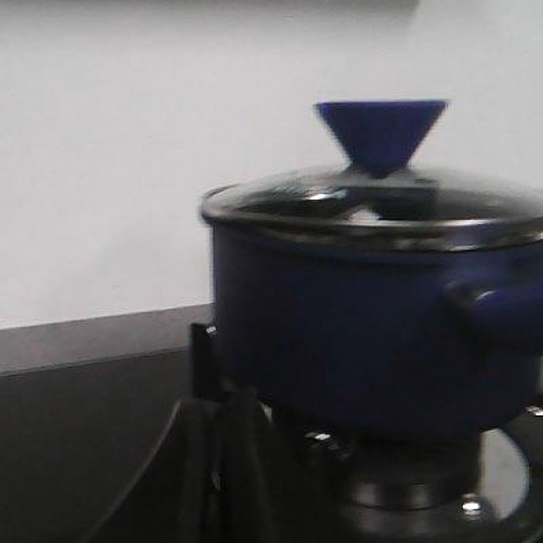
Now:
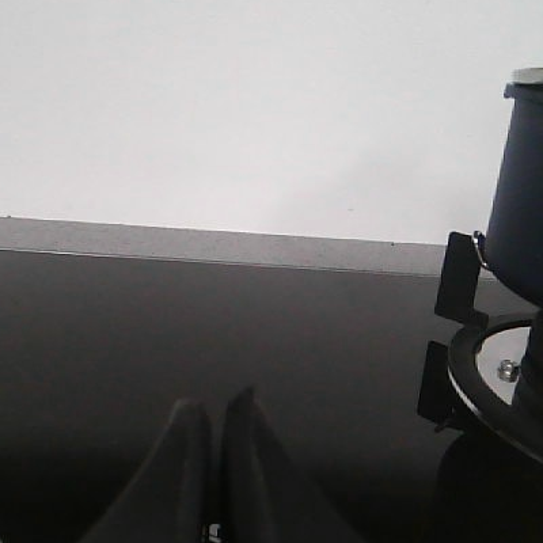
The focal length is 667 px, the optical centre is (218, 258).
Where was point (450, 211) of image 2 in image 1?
[206, 272]
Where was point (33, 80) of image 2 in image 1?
out of view
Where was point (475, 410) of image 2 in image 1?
hidden
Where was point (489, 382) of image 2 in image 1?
hidden
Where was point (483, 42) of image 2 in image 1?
[205, 121]
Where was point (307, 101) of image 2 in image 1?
[52, 192]
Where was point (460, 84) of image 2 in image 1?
[193, 160]
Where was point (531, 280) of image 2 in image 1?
[249, 382]
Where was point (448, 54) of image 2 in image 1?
[177, 135]
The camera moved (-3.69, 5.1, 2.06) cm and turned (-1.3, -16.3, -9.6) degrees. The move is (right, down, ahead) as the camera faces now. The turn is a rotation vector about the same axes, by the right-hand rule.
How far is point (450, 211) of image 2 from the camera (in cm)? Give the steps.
Same point in image 1: (206, 272)
Lens distortion: small
Without the rotation = (206, 272) rotated by (1.3, 16.3, 9.6) degrees = (398, 271)
Disparity in y = 271 - 211 = 60 px
Pixels from centre = 271 - 258 = 13 px
Depth = (focal length * move down - pixels from centre * move ahead) / disparity = (667 * 5.1 - 13 * 2.06) / 60 = (3401.7 - 26.78) / 60 = 3374.92 / 60 = 56.2 cm
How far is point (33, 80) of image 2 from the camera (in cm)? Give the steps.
Same point in image 1: out of view, so can't triangulate
Depth by eye ~ 52.2 cm
